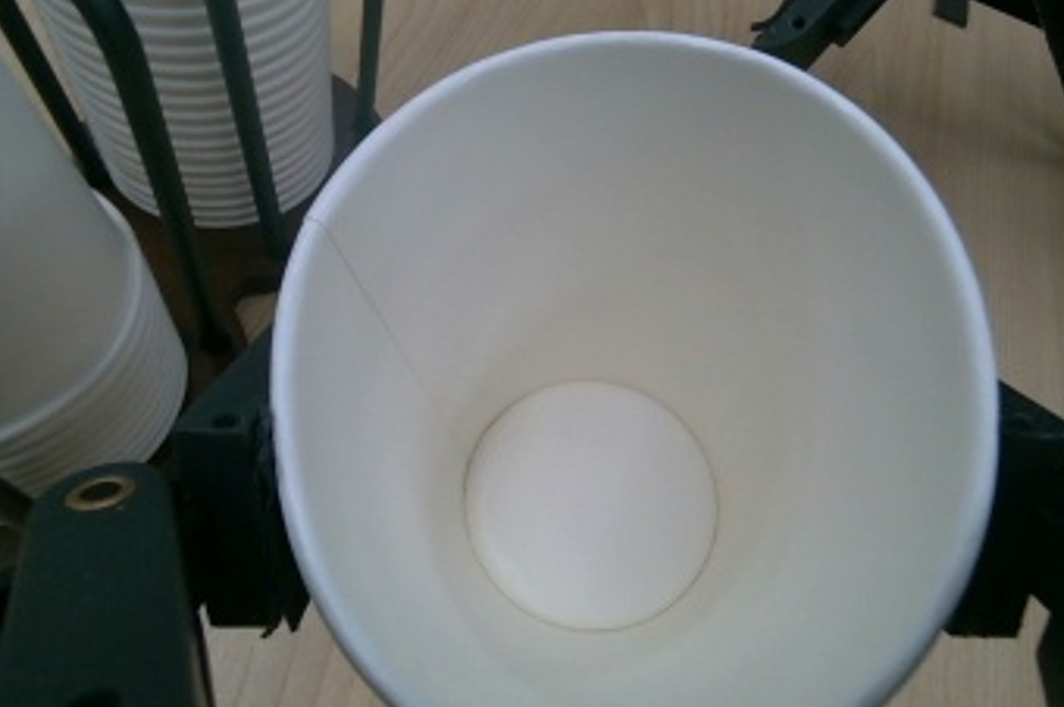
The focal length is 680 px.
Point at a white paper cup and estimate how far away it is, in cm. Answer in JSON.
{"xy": [636, 389], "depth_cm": 11.1}
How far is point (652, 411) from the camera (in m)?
0.11
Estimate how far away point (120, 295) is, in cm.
14.5
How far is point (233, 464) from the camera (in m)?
0.07
